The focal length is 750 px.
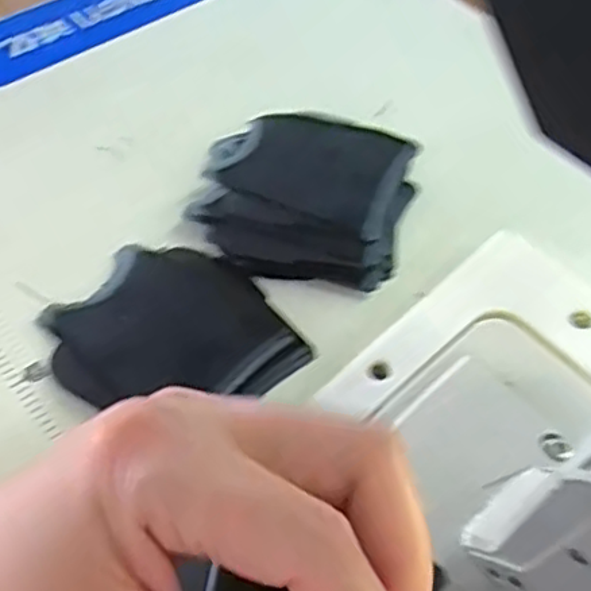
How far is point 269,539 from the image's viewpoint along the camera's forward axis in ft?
0.488

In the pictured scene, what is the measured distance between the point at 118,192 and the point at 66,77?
11.2 cm

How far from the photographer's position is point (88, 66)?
1.859ft

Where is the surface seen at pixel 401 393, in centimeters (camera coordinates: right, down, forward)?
(5.7, 5.2, 40.6)

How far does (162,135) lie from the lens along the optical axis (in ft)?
1.775

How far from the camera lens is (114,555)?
5.96 inches

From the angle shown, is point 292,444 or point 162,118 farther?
point 162,118

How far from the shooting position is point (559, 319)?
1.399 ft

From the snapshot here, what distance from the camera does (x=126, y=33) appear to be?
607mm

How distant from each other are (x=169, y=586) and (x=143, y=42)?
52.0 centimetres

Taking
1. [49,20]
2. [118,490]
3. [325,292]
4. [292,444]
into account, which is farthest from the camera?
[49,20]

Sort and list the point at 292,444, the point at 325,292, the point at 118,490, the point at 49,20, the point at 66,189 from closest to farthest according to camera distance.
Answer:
the point at 118,490 < the point at 292,444 < the point at 325,292 < the point at 66,189 < the point at 49,20

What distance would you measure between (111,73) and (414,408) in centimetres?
34.5

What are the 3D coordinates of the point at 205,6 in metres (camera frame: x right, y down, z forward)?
(-0.077, -0.248, 0.638)

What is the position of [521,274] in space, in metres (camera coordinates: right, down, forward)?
(0.132, -0.012, 0.439)

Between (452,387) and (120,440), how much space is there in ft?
0.894

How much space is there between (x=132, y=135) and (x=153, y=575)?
16.85 inches

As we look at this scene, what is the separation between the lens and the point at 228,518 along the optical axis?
0.147m

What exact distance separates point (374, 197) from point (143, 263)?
147 millimetres

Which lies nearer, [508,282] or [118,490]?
[118,490]

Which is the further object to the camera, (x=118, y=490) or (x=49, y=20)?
(x=49, y=20)

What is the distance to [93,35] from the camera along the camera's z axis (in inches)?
23.77

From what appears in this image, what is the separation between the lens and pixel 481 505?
36.3 cm
